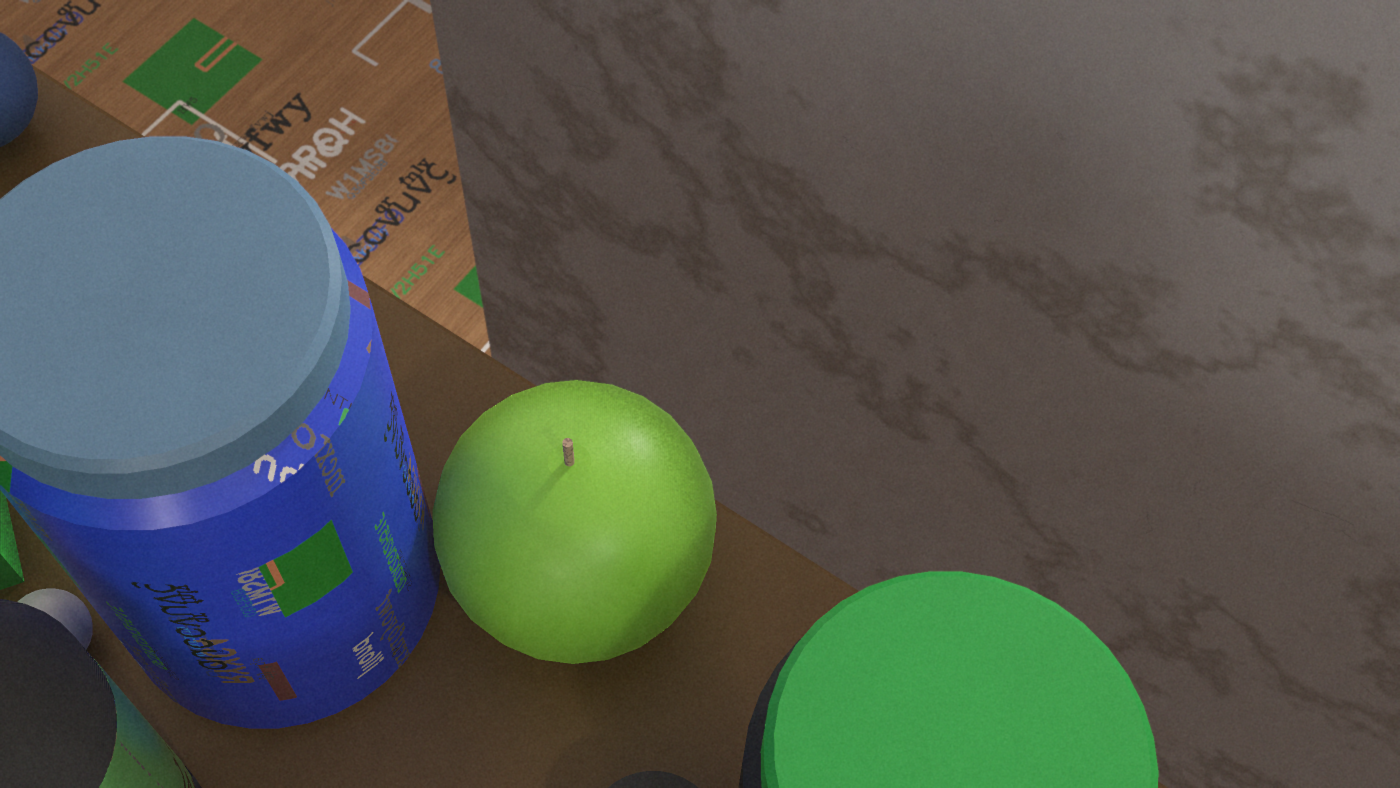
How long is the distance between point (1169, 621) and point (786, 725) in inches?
22.66

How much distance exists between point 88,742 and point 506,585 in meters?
0.11

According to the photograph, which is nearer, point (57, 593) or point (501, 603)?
point (501, 603)

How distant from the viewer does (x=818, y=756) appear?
1.093 feet

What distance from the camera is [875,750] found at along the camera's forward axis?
13.15 inches

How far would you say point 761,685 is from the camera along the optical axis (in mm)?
448

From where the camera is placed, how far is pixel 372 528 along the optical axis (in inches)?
14.91

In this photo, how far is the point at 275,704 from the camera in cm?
41.8

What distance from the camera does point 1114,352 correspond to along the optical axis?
717 millimetres

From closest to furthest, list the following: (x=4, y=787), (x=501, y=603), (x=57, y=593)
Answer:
1. (x=4, y=787)
2. (x=501, y=603)
3. (x=57, y=593)

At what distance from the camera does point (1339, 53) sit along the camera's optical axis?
52.7 cm

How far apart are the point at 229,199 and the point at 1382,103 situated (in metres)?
0.37

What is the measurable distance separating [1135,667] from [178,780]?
0.65 metres

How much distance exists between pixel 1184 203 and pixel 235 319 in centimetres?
40.7

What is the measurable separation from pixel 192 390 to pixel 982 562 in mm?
680

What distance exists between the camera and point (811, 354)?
2.883 ft

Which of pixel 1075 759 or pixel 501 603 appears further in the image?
pixel 501 603

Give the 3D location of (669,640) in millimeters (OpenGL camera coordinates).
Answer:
(-8, -67, -454)

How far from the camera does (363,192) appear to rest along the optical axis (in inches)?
57.75

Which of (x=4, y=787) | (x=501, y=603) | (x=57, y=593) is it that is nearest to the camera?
(x=4, y=787)

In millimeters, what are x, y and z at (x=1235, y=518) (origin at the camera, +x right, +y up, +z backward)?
(244, -57, -756)

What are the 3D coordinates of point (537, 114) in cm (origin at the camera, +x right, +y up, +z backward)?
(-8.4, 14.5, -86.3)

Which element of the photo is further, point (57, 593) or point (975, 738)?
point (57, 593)
